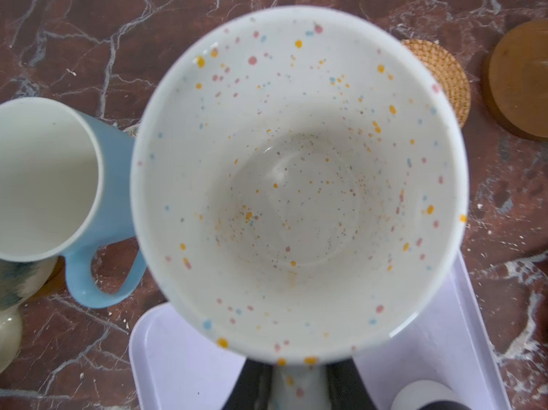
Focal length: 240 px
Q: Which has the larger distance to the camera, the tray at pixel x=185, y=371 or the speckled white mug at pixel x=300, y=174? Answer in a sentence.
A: From the camera's viewpoint, the farther of the tray at pixel x=185, y=371 and the speckled white mug at pixel x=300, y=174 is the tray.
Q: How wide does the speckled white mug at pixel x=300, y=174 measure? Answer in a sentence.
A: The width of the speckled white mug at pixel x=300, y=174 is 8.9 centimeters.
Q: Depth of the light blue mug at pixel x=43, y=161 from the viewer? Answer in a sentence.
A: The depth of the light blue mug at pixel x=43, y=161 is 16.2 centimeters.
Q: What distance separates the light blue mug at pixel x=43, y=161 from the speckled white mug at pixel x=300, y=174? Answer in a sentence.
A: Going straight from the light blue mug at pixel x=43, y=161 to the speckled white mug at pixel x=300, y=174 covers 17.4 centimeters.
